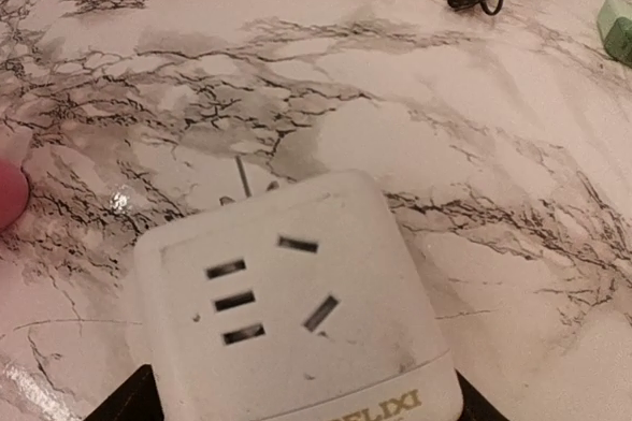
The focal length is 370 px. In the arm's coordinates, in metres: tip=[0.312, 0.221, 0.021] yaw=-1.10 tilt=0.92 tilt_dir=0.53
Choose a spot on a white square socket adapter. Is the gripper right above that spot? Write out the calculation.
White square socket adapter: pixel (299, 345)
Spot straight below the gripper: (283, 385)
Error right in the image ≈ 0.005 m
Error up in the image ≈ 0.008 m
Image right, in the arm's axes = (cos(yaw), sin(yaw)) = (cos(-1.10), sin(-1.10)) = (0.454, -0.891)
Image up, in the arm's axes = (-sin(yaw), cos(yaw)) = (0.891, 0.454)
Move = error right × image right + error up × image up = 0.005 × (0.454, -0.891) + 0.008 × (0.891, 0.454) = (0.009, -0.001) m
Goal = tip + move = (0.312, 0.221) + (0.009, -0.001) = (0.321, 0.220) m
Distance to move = √(0.009² + (-0.001)²) = 0.009 m
Lined up (within 0.02 m)? 0.009 < 0.02, so yes
